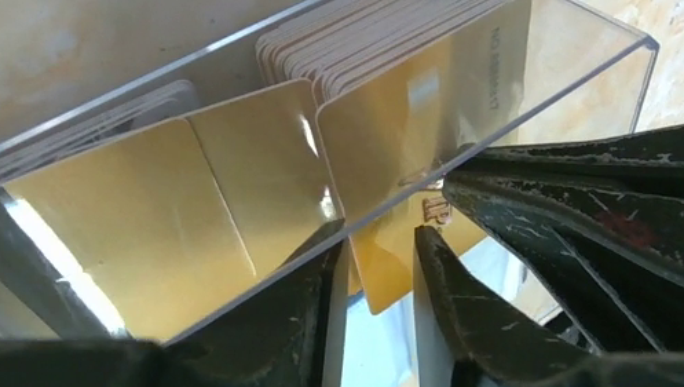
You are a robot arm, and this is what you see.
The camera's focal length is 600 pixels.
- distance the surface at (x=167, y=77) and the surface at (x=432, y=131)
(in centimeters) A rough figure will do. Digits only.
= 6
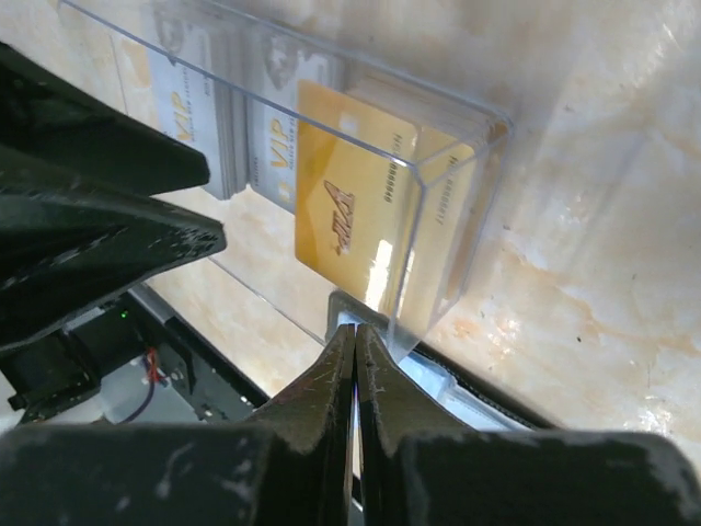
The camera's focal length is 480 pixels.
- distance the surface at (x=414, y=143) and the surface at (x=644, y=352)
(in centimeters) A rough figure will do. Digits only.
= 12
